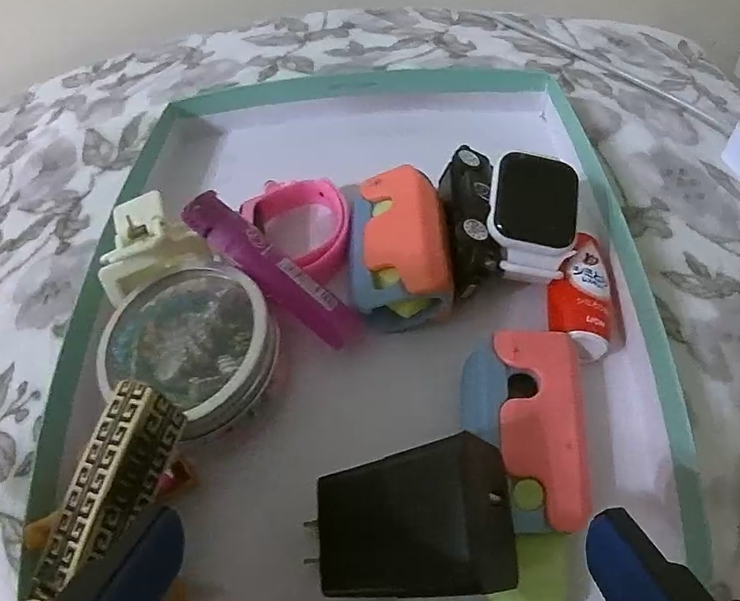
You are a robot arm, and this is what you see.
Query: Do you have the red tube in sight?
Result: Yes.
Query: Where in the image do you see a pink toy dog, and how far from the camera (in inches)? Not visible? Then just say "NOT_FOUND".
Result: NOT_FOUND
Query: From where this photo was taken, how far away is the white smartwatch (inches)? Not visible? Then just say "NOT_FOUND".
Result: Looks like 6.7in.
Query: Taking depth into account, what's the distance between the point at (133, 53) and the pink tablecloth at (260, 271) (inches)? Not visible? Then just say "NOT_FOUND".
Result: NOT_FOUND
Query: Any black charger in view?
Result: Yes.
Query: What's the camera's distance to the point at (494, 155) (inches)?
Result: Depth: 9.9in.
